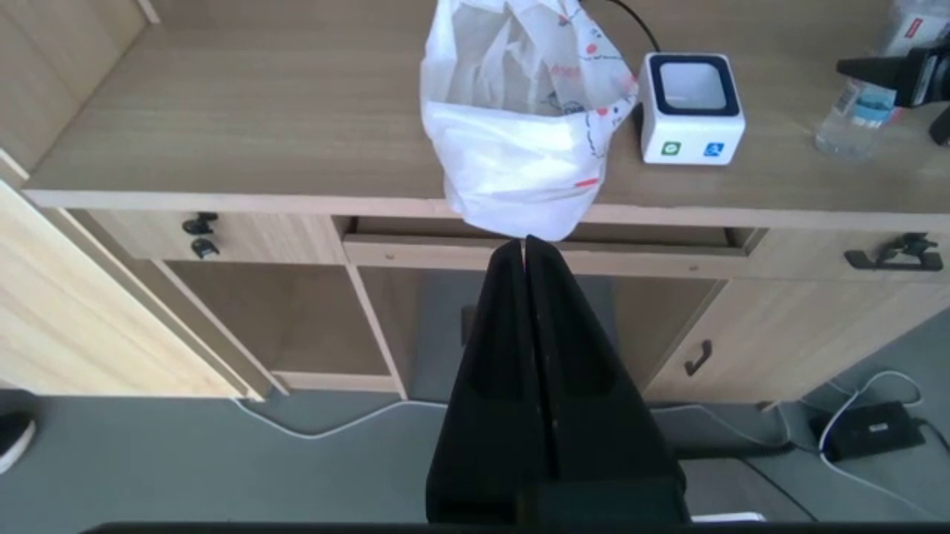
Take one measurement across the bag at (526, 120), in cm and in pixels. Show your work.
Physical span ≈ 19.6 cm
Edges: (423, 120), (624, 120)
Span in the image = 624 − 423 = 201 px
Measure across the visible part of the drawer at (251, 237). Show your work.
Physical span ≈ 28.9 cm
Edges: (111, 234), (338, 240)
Span in the image = √((338 − 111)² + (240 − 234)²) = 227 px
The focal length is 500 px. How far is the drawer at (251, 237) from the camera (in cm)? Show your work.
Depth = focal length × physical span ÷ span in the image = 500 × 28.9 ÷ 227 = 63.7 cm
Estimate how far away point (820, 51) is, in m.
0.682
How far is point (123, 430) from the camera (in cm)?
112.0
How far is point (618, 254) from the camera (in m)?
0.611
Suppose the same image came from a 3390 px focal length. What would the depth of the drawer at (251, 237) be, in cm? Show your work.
Depth = focal length × physical span ÷ span in the image = 3390 × 28.9 ÷ 227 = 431.6 cm
